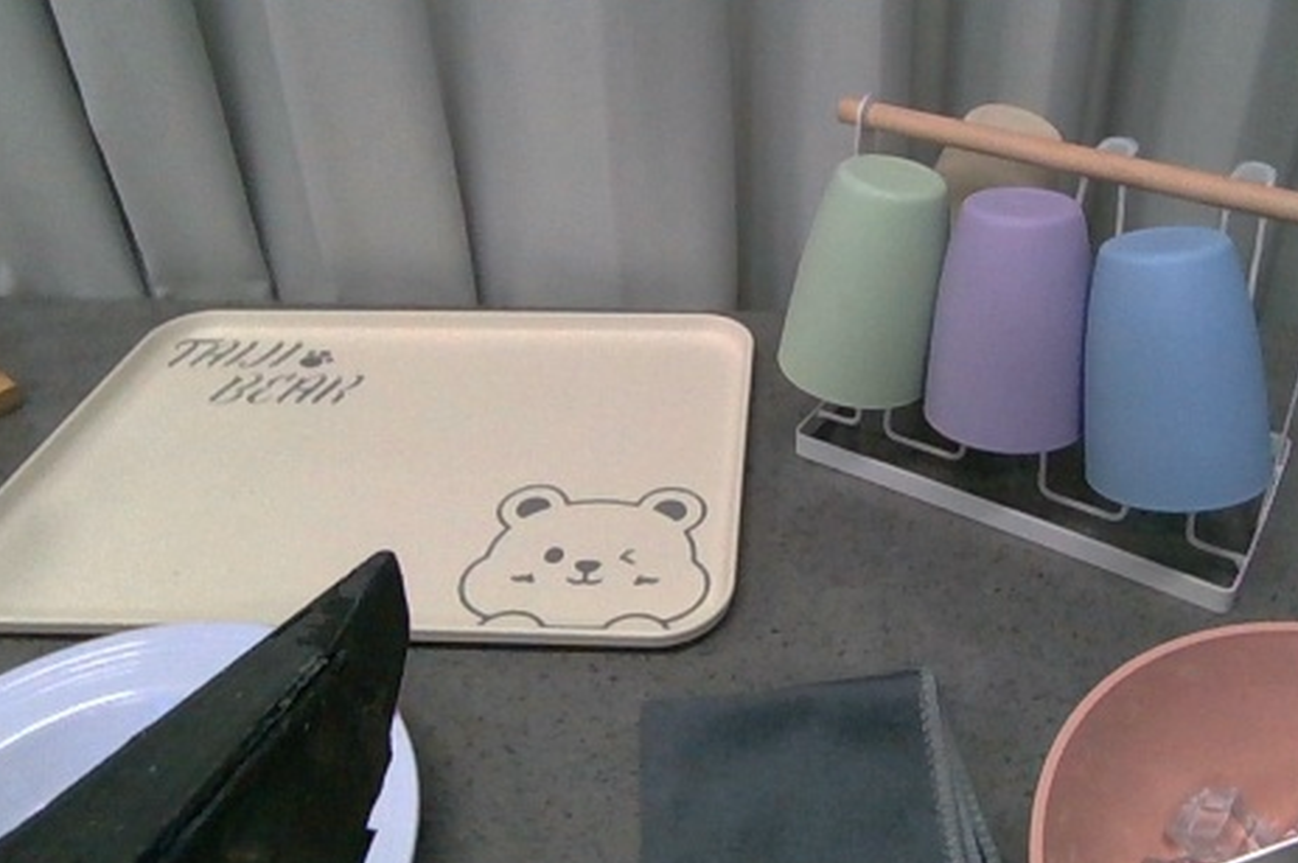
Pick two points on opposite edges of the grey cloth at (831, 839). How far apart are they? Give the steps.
True span ~ 12.3 cm
Edge pixels: (639, 859), (985, 824)
Span in pixels = sqrt((985 - 639)**2 + (859 - 824)**2) = 348 px
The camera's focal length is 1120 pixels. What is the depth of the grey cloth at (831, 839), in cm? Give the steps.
Depth = focal length * true span / span in pixels = 1120 * 12.3 / 348 = 39.6 cm
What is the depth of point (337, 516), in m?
0.565
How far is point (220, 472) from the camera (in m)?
0.599
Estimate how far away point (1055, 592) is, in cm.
51.3
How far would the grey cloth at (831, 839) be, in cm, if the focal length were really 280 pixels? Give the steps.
Depth = focal length * true span / span in pixels = 280 * 12.3 / 348 = 9.9 cm
